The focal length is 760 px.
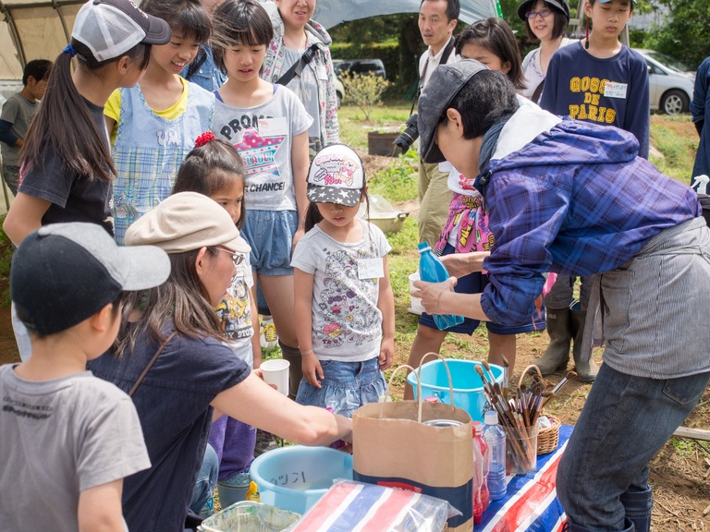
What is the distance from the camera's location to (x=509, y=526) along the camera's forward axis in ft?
8.18

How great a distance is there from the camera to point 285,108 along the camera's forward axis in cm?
365

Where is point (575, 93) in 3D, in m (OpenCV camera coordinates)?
(1.32, -1.03, 4.54)

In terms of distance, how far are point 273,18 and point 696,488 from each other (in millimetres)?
3201

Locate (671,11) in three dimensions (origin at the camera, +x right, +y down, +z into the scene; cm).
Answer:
(1078, -867, 2575)

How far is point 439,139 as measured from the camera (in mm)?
2309

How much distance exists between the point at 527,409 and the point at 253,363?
1215 millimetres

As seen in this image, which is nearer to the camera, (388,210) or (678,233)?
(678,233)

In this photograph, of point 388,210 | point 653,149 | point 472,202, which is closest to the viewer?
point 472,202

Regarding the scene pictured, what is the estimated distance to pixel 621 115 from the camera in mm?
4430

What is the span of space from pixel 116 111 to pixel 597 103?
278 centimetres

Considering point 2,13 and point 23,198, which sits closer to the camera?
point 23,198

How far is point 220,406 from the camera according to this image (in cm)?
195

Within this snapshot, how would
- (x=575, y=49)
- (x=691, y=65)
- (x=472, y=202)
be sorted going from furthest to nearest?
(x=691, y=65), (x=575, y=49), (x=472, y=202)

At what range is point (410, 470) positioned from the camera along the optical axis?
2090 millimetres

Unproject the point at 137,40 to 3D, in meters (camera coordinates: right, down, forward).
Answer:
(-0.76, -0.79, 2.64)

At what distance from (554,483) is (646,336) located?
86 centimetres

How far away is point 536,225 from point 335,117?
2496 mm

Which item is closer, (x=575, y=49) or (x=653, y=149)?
(x=575, y=49)

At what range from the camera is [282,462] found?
250cm

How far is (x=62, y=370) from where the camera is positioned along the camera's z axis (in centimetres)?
152

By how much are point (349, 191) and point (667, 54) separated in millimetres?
25257

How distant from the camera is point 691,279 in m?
2.13
